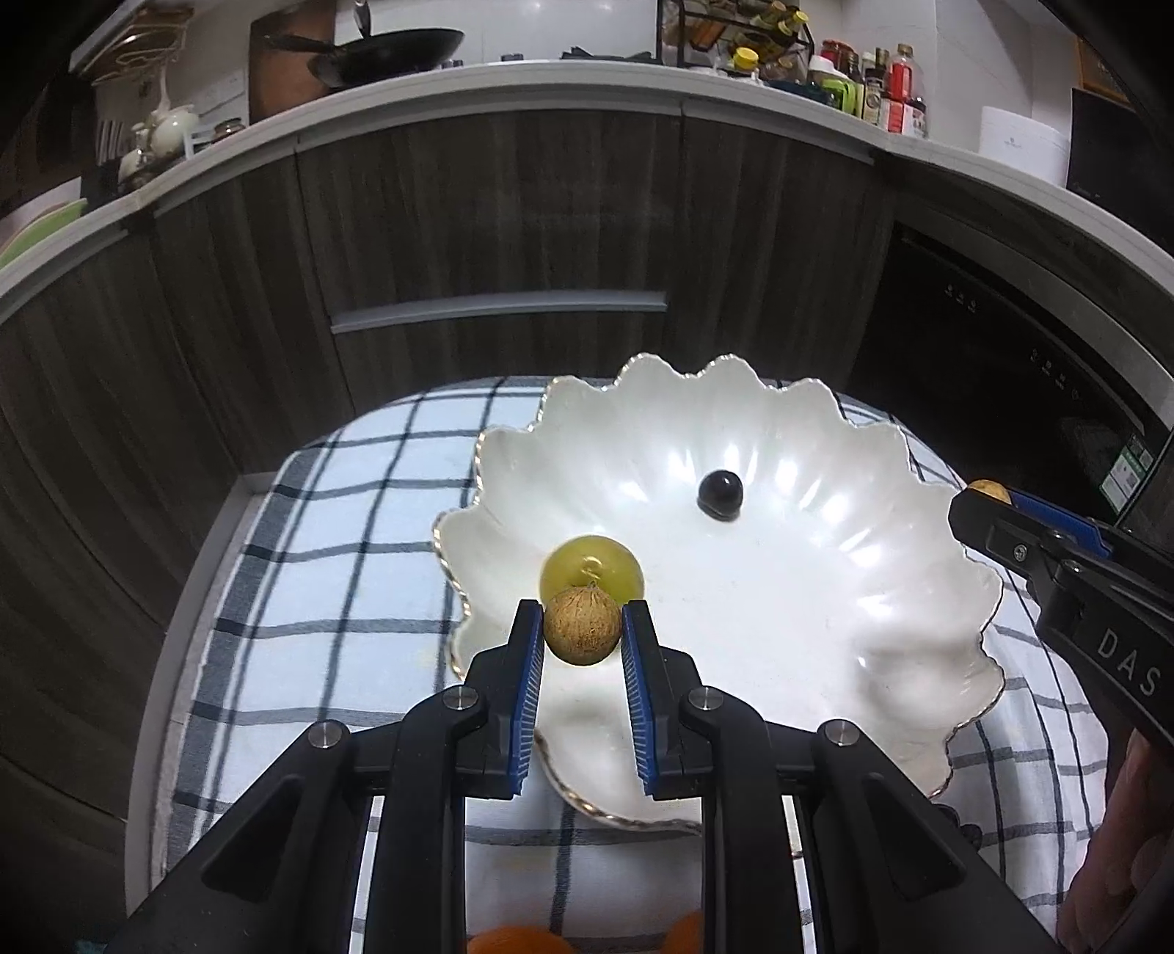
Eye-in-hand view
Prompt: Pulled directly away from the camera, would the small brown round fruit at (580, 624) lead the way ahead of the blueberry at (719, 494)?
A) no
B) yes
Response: A)

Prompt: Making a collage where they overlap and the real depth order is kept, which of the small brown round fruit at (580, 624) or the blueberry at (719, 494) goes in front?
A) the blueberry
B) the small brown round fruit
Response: B)

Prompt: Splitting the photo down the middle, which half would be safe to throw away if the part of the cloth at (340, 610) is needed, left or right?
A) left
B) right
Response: B)

